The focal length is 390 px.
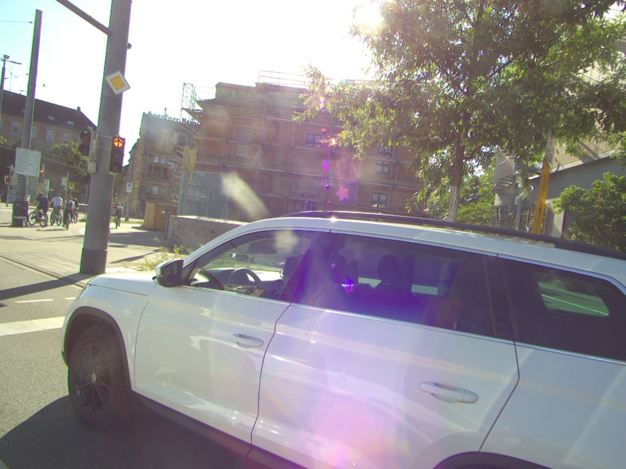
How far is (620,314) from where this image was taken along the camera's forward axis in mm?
1442

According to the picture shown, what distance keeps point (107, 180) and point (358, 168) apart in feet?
84.9

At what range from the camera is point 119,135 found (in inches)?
381

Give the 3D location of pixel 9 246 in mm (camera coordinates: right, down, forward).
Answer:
(-9659, 388, 12779)

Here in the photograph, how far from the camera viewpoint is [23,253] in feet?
38.6

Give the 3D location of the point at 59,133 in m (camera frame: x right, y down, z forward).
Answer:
(-49.85, -19.09, 78.91)

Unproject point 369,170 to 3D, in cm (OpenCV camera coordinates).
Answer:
(493, -532, 3311)

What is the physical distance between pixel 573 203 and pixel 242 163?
80.8 feet

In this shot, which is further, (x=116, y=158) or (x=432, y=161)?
(x=116, y=158)

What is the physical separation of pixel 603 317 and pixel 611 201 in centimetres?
2337

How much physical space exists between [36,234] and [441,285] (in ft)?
65.4

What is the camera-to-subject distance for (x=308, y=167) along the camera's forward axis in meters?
32.5

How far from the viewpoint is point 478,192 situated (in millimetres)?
5197

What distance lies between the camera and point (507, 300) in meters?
1.60

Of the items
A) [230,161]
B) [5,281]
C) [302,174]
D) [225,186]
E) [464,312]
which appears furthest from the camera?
[230,161]

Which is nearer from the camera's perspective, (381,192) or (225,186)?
(225,186)

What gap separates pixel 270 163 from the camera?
3344 cm

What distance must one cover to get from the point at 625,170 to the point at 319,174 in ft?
92.3

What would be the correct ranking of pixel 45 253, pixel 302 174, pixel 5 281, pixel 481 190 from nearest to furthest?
pixel 481 190
pixel 5 281
pixel 45 253
pixel 302 174

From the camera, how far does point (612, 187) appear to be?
18.5 meters

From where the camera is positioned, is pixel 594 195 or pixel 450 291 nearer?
pixel 450 291

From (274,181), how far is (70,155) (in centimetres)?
5573

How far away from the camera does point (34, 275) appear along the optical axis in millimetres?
8568
